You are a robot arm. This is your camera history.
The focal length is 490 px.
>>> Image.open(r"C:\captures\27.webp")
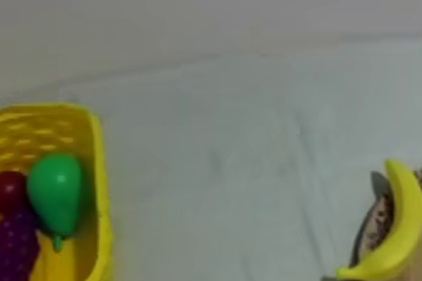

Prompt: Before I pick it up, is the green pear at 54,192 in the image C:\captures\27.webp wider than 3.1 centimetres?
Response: yes

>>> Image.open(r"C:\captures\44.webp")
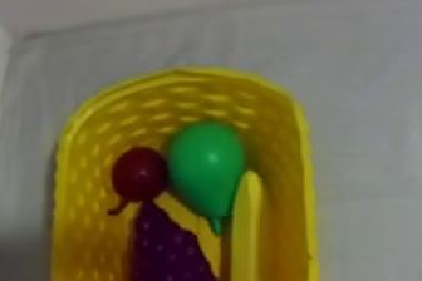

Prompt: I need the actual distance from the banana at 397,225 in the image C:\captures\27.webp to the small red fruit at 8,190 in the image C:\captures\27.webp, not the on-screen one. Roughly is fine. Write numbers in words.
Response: forty-one centimetres

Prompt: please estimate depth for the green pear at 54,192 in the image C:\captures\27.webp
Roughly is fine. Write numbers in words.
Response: forty-seven centimetres

